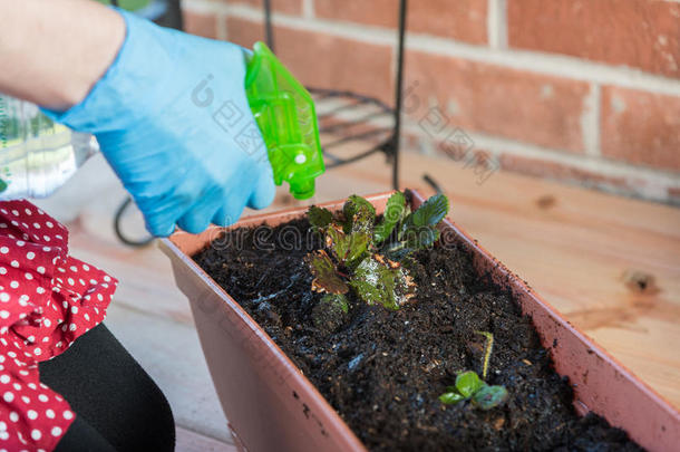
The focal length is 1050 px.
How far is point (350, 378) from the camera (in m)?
0.55
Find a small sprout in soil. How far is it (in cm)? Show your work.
Position in the image: (372, 248)
Edge pixels: (313, 276), (447, 211)
Apparent span = sqrt((447 - 313)^2 + (276 - 211)^2) = 149 px
Real span ≈ 8.5 cm
Depth = focal length * real span / apparent span = 1050 * 8.5 / 149 = 59.9 cm
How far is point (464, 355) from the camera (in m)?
0.58
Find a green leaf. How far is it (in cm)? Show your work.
Position in the image: (382, 282)
Edge pixels: (355, 271), (413, 295)
Apparent span = sqrt((413 - 355)^2 + (295 - 271)^2) = 63 px
Real span ≈ 3.5 cm
Depth = focal length * real span / apparent span = 1050 * 3.5 / 63 = 58.3 cm
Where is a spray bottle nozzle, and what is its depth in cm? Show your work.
Position in the image: (284, 122)
Edge pixels: (258, 42), (310, 196)
Apparent span = sqrt((310 - 258)^2 + (196 - 42)^2) = 163 px
Real span ≈ 9.6 cm
Depth = focal length * real span / apparent span = 1050 * 9.6 / 163 = 61.8 cm
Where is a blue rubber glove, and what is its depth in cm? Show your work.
Position in the image: (177, 130)
Edge pixels: (119, 11), (231, 221)
Apparent span = sqrt((231 - 119)^2 + (221 - 11)^2) = 238 px
Real span ≈ 13.7 cm
Depth = focal length * real span / apparent span = 1050 * 13.7 / 238 = 60.4 cm
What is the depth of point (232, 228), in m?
0.66
